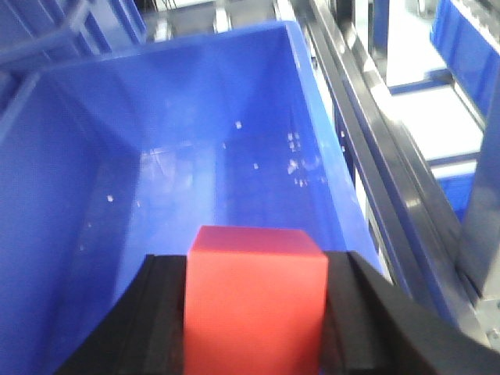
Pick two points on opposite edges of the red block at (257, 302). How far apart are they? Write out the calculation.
Real span ≈ 3.2 cm
Edges: (185, 299), (324, 305)
Span in pixels = √((324 − 185)² + (305 − 299)²) = 139 px
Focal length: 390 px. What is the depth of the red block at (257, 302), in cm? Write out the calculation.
Distance = focal length × real span ÷ span in pixels = 390 × 3.2 ÷ 139 = 9.0 cm
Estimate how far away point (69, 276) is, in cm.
48.3
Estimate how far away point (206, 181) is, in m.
0.559
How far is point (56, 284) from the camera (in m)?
0.461
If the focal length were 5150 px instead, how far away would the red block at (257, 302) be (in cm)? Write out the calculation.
Distance = focal length × real span ÷ span in pixels = 5150 × 3.2 ÷ 139 = 118.6 cm
